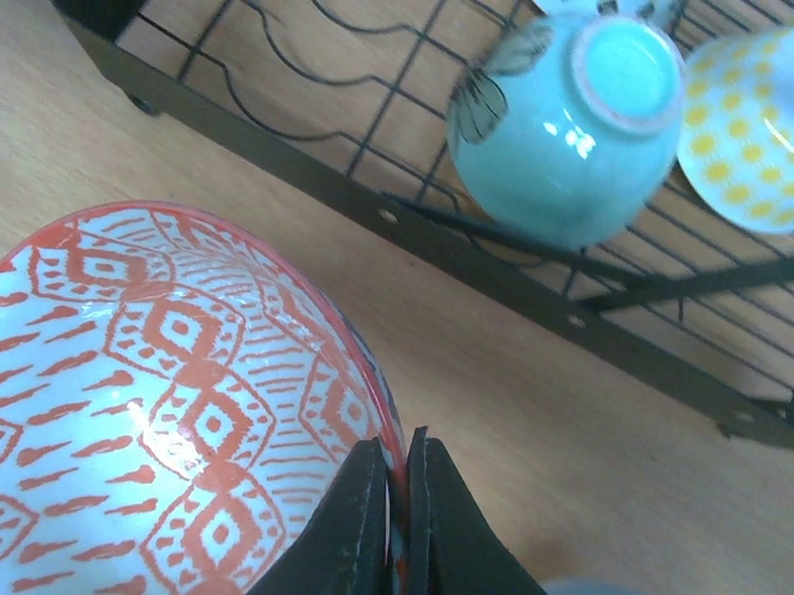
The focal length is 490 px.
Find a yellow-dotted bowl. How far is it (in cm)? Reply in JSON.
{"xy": [737, 136], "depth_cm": 24.7}
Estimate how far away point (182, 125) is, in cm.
24.9
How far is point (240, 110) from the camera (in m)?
0.255
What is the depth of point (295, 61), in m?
0.264
